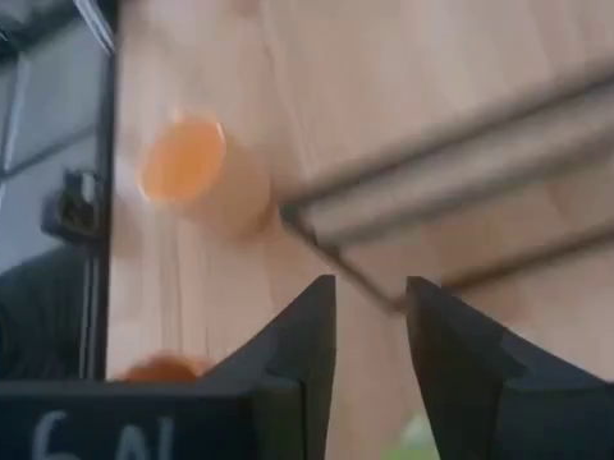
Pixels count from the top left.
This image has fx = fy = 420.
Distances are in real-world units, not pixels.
As the crow flies, pixel <580, 268> to pixel <412, 367> is 131 millimetres.
Measured from the camera, pixel <412, 367> is 288 millimetres away.
From the viewpoint, pixel <164, 122> is farther than pixel <598, 369> by approximately 279 millimetres.
The distance between the lens and pixel <416, 185> is 341 millimetres.
Seen from the camera, pixel <209, 101> lies at a depth of 495 millimetres.
Of pixel <580, 268> and pixel <18, 133>, the one nearer the lens is pixel <580, 268>.
Pixel <164, 122> and pixel <209, 101> sit about 66 millimetres from each other.
